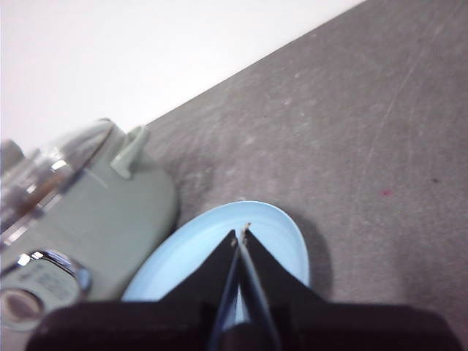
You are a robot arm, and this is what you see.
In the wrist view, how should the gripper be shifted to sit in line with the plate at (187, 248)?
a: right 6 cm / down 13 cm b: left 6 cm / up 13 cm c: right 6 cm / up 13 cm d: left 6 cm / down 13 cm

d

In the approach direction, what's the distance between the fingertips and the plate?
a: 65 cm b: 19 cm c: 29 cm d: 43 cm

b

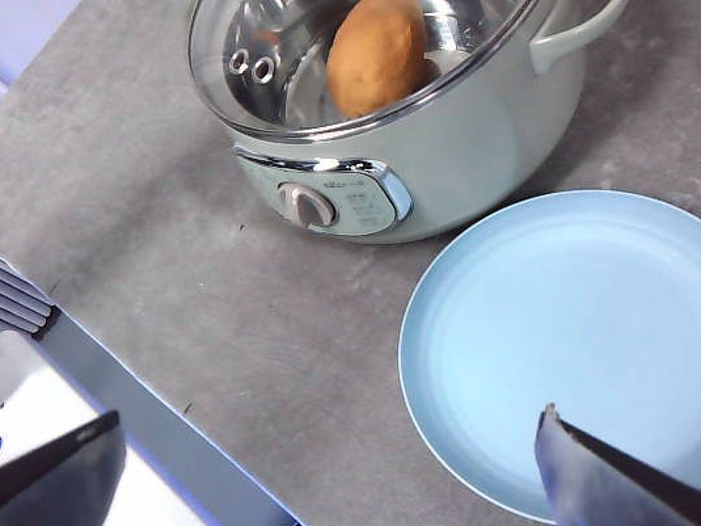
In the wrist view, how should the gripper be shifted to sit in line with the orange-brown oval potato?
a: right 3 cm / up 9 cm b: left 3 cm / up 9 cm c: left 3 cm / down 9 cm d: right 3 cm / down 9 cm

a

In the approach direction, what's the distance between the fingertips and the orange-brown oval potato?
a: 15 cm b: 30 cm

b

